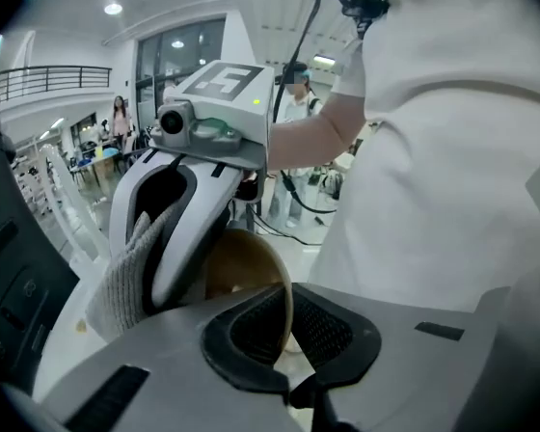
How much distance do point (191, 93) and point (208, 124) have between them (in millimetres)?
38

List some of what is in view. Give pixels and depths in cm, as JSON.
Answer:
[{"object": "round tan bowl", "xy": [245, 270], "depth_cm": 12.7}]

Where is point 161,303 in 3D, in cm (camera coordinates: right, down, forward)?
(-6.8, 5.4, 7.3)

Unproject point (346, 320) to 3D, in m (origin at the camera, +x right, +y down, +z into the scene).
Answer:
(0.026, 0.037, 0.041)

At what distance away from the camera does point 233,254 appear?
0.415 feet

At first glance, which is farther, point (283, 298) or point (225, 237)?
point (225, 237)

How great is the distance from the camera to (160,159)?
0.111 metres

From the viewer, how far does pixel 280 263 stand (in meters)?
0.096

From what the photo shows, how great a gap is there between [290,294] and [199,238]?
0.067 metres

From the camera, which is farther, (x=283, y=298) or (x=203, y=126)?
(x=203, y=126)

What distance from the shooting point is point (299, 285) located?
85mm

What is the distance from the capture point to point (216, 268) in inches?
5.14

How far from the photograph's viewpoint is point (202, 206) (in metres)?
0.099

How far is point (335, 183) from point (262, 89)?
8.141 ft

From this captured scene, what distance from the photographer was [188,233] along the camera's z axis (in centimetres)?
8.8

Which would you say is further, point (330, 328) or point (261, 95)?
point (261, 95)

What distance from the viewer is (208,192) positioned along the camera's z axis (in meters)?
0.103
